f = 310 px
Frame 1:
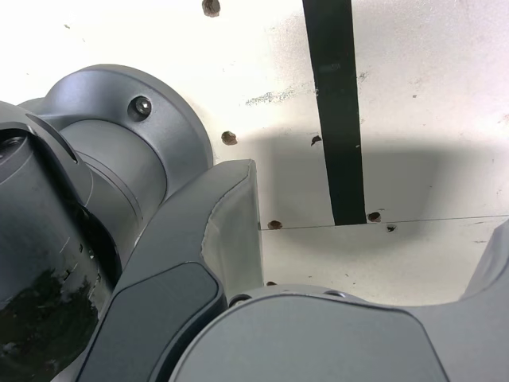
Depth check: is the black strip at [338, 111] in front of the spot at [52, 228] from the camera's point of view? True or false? False.
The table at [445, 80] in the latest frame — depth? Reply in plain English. The distance from the camera to the table at [445, 80] in the latest frame is 14.2 cm.
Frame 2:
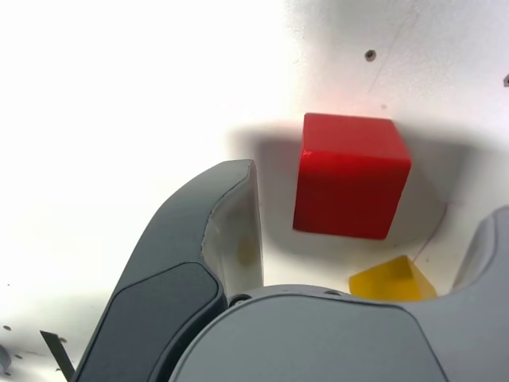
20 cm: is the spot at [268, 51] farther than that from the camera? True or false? False.
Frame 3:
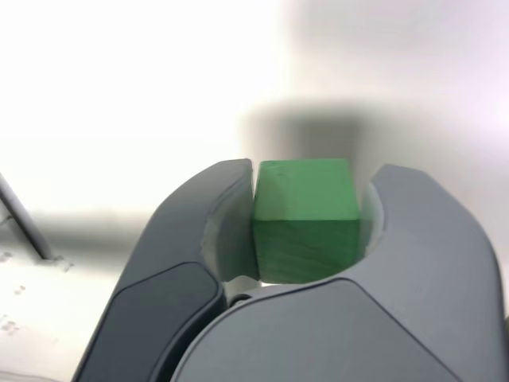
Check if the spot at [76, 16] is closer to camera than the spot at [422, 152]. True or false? True.
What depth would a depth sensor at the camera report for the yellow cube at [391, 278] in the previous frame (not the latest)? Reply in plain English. The camera is separated from the yellow cube at [391, 278] in the previous frame (not the latest) by 17.9 cm.
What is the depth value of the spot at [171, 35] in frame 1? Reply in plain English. The spot at [171, 35] in frame 1 sits 15.2 cm from the camera.
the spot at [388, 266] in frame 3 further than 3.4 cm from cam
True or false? True.
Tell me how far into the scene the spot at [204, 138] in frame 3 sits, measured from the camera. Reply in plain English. Judging by eye, the spot at [204, 138] in frame 3 is 23.0 cm from the camera.
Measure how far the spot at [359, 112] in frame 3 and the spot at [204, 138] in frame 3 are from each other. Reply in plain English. In the real scene, the spot at [359, 112] in frame 3 and the spot at [204, 138] in frame 3 are separated by 11.0 cm, point to point.
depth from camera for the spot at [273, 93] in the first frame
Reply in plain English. From where the picture was taken, the spot at [273, 93] in the first frame is about 16.0 cm away.
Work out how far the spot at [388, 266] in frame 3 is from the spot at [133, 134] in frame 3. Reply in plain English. The distance from the spot at [388, 266] in frame 3 to the spot at [133, 134] in frame 3 is 21.4 cm.
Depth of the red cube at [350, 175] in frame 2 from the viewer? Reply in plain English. The distance between the camera and the red cube at [350, 175] in frame 2 comes out to 11.1 cm.
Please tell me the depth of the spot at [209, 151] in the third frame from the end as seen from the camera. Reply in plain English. The camera is separated from the spot at [209, 151] in the third frame from the end by 18.4 cm.
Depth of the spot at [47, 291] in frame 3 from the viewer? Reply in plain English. Seen from the camera, the spot at [47, 291] in frame 3 lies at a depth of 38.5 cm.
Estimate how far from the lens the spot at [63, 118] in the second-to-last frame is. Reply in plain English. Seen from the camera, the spot at [63, 118] in the second-to-last frame lies at a depth of 17.0 cm.
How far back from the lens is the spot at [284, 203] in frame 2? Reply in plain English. Judging by eye, the spot at [284, 203] in frame 2 is 17.7 cm from the camera.
